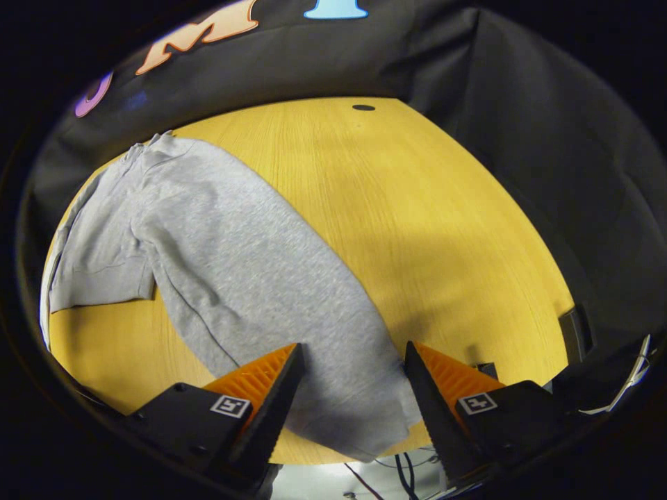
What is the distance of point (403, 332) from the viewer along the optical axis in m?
0.149

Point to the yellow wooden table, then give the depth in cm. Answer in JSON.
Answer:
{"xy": [437, 208], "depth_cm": 22.4}

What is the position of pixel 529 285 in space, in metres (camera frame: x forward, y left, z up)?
(0.165, -0.204, -0.041)

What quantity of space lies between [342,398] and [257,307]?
9.3cm

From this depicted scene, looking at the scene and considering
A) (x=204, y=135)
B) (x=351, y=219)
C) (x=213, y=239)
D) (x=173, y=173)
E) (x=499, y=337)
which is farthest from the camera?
(x=204, y=135)

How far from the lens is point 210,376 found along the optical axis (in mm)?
122

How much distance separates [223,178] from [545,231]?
2.377ft

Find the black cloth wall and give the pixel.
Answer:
[534, 138]

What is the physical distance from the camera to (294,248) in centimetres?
18.2

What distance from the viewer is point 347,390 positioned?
0.117m

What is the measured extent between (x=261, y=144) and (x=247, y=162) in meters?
0.064

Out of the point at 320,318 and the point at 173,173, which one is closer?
the point at 320,318

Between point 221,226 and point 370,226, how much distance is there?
0.473 ft

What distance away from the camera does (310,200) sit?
0.233 m

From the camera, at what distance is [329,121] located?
37.0cm

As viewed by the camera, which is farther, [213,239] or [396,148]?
[396,148]

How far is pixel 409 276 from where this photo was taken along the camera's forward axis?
177 mm

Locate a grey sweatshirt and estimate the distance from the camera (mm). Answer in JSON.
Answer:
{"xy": [241, 278], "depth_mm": 165}

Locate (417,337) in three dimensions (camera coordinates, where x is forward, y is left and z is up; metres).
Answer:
(0.146, -0.062, -0.074)

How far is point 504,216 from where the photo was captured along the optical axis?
221 millimetres
